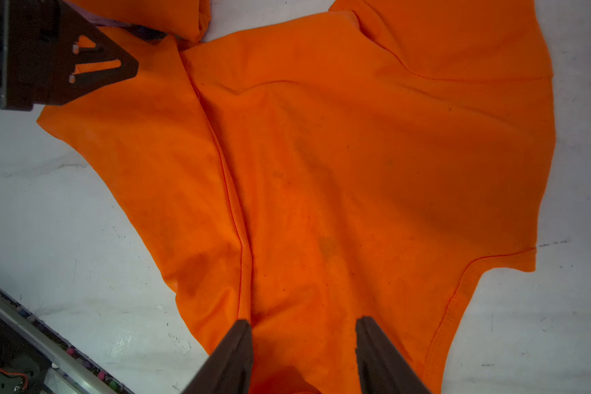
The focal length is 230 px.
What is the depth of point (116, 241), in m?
0.286
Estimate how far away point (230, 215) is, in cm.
24.0
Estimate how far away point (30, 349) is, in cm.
30.6
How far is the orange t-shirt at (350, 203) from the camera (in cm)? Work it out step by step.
True size ≈ 39.2 cm
Endpoints: (137, 230), (546, 179)
Size in the image = √((546 − 137)² + (230 − 179)²) = 412 px
Distance = focal length × true size ÷ size in the image = 230 × 39.2 ÷ 412 = 21.9 cm
